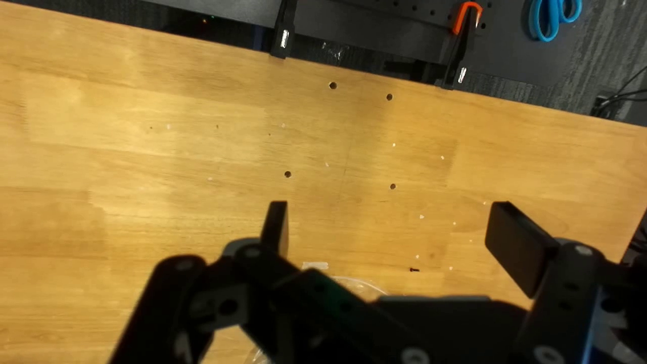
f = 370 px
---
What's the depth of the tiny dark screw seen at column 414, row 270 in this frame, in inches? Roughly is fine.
24 inches.
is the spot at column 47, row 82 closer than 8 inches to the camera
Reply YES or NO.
NO.
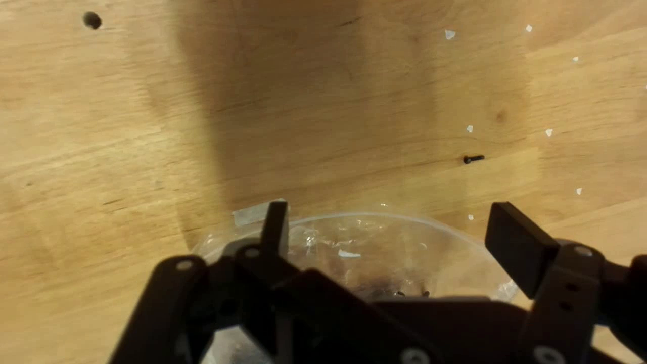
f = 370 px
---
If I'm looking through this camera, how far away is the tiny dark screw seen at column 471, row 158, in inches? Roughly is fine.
12 inches.
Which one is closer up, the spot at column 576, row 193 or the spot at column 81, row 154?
The spot at column 81, row 154.
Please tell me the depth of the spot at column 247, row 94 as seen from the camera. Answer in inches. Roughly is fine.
10 inches.
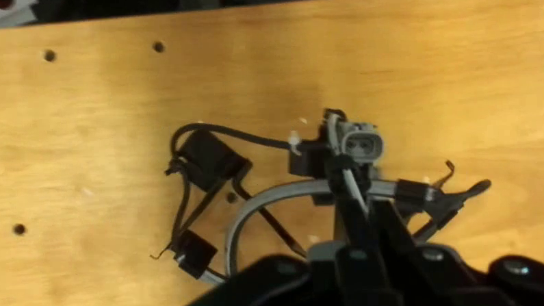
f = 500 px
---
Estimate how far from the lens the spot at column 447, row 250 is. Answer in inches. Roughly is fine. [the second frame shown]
13 inches.
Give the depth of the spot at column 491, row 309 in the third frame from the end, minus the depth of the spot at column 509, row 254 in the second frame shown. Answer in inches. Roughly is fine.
-2 inches.
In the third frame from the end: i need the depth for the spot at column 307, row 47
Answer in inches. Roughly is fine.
20 inches.
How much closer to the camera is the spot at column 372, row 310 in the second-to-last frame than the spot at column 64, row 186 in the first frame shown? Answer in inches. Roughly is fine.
15 inches.
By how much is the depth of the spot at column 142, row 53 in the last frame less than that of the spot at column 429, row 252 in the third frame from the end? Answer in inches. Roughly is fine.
8 inches.
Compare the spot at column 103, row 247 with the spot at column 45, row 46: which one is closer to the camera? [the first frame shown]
The spot at column 45, row 46.
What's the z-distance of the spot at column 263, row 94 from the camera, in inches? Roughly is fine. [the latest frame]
17 inches.
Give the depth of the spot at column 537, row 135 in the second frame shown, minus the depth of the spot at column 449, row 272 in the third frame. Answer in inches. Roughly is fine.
7 inches.
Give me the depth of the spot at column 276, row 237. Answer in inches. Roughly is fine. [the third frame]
16 inches.
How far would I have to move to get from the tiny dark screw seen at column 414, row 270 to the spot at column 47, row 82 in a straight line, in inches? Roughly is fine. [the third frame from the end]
22 inches.
